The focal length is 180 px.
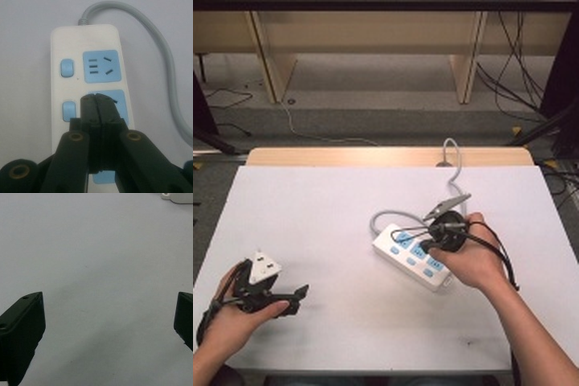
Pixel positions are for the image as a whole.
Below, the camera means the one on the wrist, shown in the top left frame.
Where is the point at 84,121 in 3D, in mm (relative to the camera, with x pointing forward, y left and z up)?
(82, 6, -12)

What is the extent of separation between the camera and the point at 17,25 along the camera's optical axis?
0.211 m

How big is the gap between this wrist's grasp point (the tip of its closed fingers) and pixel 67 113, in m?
0.045

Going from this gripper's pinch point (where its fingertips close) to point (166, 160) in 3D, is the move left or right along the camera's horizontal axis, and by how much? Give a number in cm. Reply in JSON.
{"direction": "right", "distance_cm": 2.5}

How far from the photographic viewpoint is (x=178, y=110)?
185mm

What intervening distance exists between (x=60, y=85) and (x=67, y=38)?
0.169ft

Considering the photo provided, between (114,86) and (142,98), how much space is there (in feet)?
0.149

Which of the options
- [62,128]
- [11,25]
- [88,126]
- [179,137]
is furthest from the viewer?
[11,25]

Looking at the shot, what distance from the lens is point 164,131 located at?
7.19 inches

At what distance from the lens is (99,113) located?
0.296 ft

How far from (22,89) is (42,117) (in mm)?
38

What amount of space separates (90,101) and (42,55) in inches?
4.74

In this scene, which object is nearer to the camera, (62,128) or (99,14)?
(62,128)

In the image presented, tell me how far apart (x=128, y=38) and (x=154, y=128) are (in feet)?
0.361

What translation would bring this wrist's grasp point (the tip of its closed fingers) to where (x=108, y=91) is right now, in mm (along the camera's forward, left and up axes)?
(47, -13, 11)

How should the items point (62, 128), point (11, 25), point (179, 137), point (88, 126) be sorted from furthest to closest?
1. point (11, 25)
2. point (179, 137)
3. point (62, 128)
4. point (88, 126)

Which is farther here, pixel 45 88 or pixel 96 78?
pixel 45 88

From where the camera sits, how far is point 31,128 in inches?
6.73

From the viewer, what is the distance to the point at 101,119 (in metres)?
0.084

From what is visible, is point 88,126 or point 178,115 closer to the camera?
point 88,126

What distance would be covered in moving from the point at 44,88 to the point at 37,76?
0.056 ft

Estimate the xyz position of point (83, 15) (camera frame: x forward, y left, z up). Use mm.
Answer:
(205, 16, 96)

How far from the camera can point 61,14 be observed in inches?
8.70

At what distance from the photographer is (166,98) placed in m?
0.195

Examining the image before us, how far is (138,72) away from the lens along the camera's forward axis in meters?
0.202

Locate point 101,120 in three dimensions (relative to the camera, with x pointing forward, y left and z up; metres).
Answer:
(0.083, -0.002, -0.011)

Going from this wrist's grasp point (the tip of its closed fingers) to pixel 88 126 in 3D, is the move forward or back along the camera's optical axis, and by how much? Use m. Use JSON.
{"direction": "back", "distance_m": 0.033}
